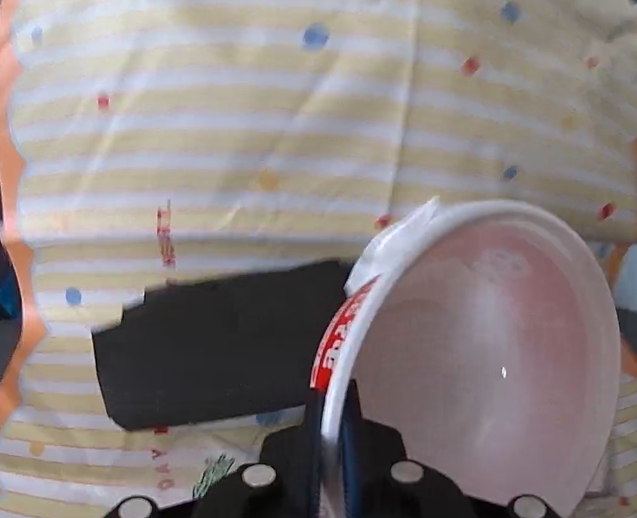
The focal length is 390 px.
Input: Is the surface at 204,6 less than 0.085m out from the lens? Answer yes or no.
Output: no
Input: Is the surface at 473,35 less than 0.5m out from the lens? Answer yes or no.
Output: yes
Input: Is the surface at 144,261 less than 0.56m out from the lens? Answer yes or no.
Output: yes
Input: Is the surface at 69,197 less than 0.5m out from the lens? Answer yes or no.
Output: yes
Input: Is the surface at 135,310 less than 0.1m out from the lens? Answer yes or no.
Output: no
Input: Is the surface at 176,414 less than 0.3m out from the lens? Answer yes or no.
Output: yes
